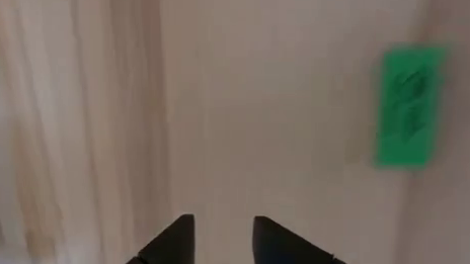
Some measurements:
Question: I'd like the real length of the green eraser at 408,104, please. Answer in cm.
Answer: 5.0

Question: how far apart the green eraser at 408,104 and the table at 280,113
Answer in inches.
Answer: 2.1

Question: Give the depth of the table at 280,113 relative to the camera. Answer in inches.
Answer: 6.1

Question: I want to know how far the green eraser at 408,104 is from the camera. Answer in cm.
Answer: 13.5

